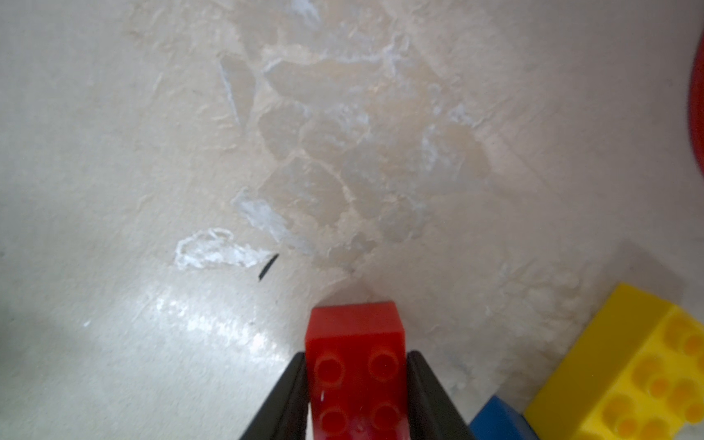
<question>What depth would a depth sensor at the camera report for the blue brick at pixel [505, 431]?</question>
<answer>10.2 centimetres</answer>
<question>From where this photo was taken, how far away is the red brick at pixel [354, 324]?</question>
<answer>9.3 centimetres</answer>
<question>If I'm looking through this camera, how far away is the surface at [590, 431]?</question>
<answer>9.5 centimetres</answer>
